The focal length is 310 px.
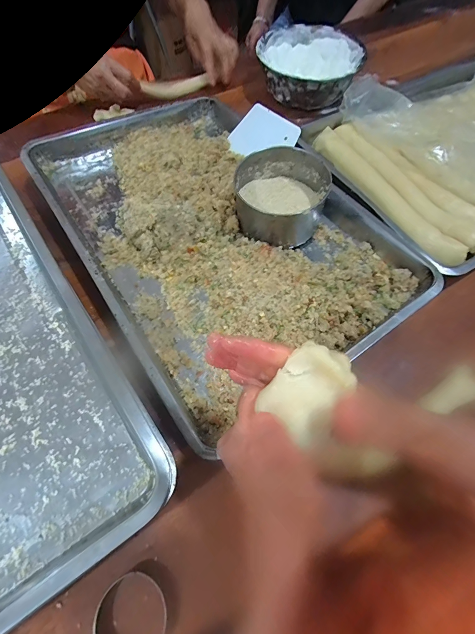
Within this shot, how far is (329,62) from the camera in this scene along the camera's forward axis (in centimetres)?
67.2

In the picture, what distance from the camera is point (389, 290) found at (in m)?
0.43

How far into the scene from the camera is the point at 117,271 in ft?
1.51

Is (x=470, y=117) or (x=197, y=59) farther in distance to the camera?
(x=197, y=59)

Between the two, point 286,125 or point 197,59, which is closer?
point 286,125

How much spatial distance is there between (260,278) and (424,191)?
34.5cm

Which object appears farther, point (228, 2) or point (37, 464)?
point (228, 2)

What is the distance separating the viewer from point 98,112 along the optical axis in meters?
0.63

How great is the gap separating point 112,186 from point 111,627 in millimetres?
595

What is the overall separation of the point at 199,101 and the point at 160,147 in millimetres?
166

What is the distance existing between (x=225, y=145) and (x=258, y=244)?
0.891ft

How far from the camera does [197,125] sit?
2.079ft

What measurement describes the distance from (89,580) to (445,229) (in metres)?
0.65

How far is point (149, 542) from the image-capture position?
314 mm

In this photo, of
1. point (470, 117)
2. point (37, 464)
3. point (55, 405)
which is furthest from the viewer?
point (470, 117)

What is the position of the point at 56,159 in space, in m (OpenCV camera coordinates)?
(-0.320, -0.277, 0.541)

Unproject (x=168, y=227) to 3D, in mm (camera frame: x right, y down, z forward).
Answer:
(-106, -136, 467)

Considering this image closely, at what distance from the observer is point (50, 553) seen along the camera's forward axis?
26.0 cm

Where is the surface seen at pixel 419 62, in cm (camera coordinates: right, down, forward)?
(54.3, -76.2, 93.6)

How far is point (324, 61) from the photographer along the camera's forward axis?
0.68m

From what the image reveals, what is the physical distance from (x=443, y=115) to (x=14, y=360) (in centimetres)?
81.9

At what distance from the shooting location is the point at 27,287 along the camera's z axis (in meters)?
0.39

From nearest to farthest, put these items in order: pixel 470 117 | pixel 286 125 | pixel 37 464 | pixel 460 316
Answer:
pixel 37 464
pixel 460 316
pixel 286 125
pixel 470 117
